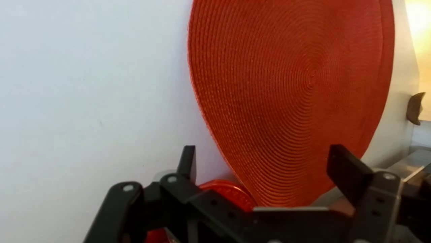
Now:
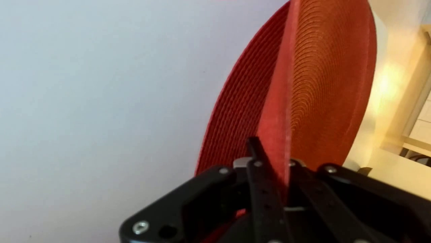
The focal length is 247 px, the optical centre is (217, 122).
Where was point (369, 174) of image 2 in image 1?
[424, 100]
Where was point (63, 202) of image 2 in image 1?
[157, 139]
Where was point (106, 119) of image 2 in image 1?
[169, 75]
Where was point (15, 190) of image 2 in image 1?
[128, 131]
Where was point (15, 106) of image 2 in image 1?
[116, 73]
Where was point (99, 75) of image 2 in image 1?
[157, 43]
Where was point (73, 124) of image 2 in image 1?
[149, 81]
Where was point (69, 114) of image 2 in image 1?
[146, 74]
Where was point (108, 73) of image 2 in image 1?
[161, 41]
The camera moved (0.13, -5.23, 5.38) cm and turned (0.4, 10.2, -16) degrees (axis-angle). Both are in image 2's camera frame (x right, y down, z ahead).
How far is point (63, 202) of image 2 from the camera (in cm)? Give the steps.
Same point in image 1: (157, 139)
Lens distortion: small
Without the rotation = (157, 139) rotated by (-0.4, -10.2, 16) degrees = (105, 117)
Parallax in y = 117 - 202 = -85 px
Pixels from centre = 117 - 122 = -5 px
Depth = (focal length × move down - pixels from centre × move ahead) / parallax = (247 × (-5.23) - (-5) × 5.38) / (-85) = (-1291.81 - (-26.9)) / (-85) = -1264.91 / (-85) = 14.9 cm
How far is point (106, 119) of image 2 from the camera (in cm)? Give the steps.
Same point in image 1: (169, 75)
Lens distortion: small
Without the rotation = (169, 75) rotated by (-0.4, -10.2, 16) degrees = (138, 56)
Parallax in y = 56 - 119 = -63 px
Pixels from centre = 56 - 122 = -66 px
Depth = (focal length × move down - pixels from centre × move ahead) / parallax = (247 × (-5.23) - (-66) × 5.38) / (-63) = (-1291.81 - (-355.08)) / (-63) = -936.73 / (-63) = 14.9 cm
